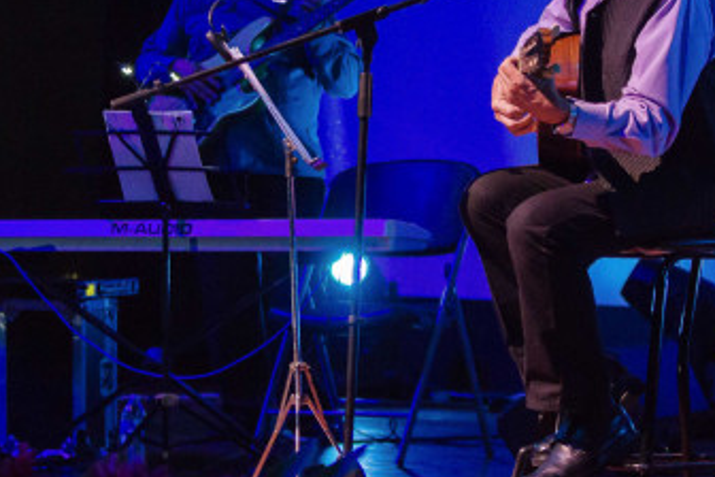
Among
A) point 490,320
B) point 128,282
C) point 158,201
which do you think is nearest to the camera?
point 158,201

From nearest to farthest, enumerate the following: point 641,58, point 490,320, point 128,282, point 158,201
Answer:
point 641,58 → point 158,201 → point 128,282 → point 490,320

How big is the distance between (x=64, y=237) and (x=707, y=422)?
2.72m

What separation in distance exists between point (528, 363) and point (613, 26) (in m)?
0.74

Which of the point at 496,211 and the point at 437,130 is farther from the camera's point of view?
the point at 437,130

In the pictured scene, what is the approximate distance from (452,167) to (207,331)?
250 cm

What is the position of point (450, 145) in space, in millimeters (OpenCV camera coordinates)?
(366, -366, 12595)

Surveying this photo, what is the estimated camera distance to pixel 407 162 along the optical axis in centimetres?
1093

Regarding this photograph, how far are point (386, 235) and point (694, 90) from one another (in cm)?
121

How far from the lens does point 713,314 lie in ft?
31.5

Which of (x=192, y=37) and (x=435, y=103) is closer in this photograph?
(x=192, y=37)

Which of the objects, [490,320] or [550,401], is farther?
[490,320]

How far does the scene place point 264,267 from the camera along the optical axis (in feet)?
32.4

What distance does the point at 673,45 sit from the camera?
6.36 meters

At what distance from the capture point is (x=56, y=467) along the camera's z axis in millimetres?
8832

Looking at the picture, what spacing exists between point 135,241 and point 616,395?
1.29m

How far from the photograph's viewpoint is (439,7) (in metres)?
12.7

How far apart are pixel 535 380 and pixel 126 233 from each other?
1.52m

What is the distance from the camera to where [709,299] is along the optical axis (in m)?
9.63

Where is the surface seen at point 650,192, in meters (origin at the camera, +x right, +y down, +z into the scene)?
(0.59, -0.09, 6.47)

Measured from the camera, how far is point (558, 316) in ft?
21.9

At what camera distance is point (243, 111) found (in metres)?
9.77

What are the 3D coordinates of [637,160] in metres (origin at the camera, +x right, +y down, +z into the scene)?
(0.57, -0.16, 6.46)
